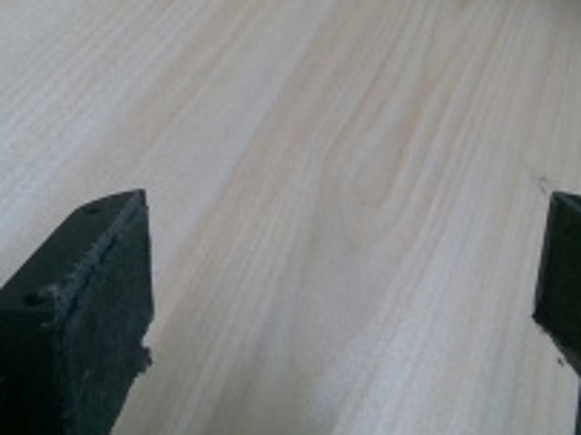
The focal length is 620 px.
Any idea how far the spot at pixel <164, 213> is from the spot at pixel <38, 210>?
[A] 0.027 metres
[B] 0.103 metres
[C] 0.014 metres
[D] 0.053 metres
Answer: [A] 0.027 metres
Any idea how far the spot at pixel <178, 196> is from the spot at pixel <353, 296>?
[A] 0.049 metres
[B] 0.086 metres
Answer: [A] 0.049 metres
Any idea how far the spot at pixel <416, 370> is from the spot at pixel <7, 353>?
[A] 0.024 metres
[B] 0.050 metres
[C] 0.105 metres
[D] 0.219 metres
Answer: [C] 0.105 metres
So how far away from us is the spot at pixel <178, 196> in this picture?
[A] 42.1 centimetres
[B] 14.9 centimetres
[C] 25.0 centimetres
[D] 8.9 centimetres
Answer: [B] 14.9 centimetres
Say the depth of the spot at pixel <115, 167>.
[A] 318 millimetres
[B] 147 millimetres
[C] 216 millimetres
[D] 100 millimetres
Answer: [B] 147 millimetres
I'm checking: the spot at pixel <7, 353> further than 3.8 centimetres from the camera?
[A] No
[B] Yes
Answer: [B] Yes
